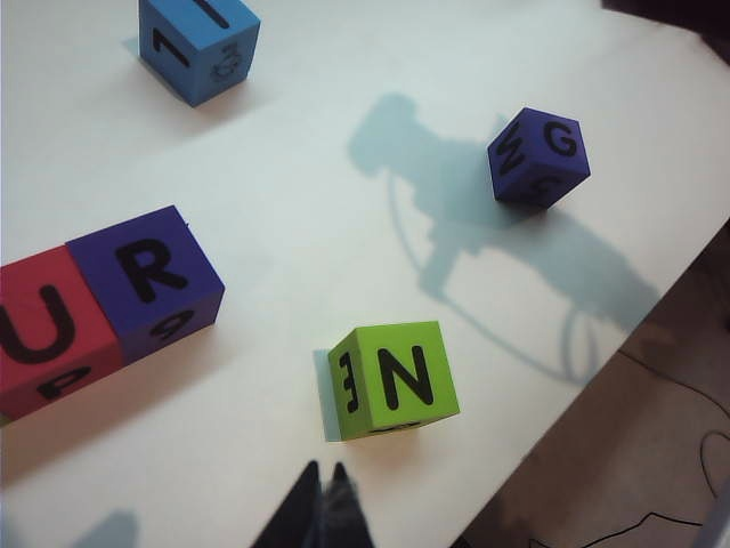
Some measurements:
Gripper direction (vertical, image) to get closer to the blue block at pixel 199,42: up.
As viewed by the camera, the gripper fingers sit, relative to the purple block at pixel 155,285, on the right.
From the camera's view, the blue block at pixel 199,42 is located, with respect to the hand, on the left.
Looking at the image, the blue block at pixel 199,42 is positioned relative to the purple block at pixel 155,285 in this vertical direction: up.
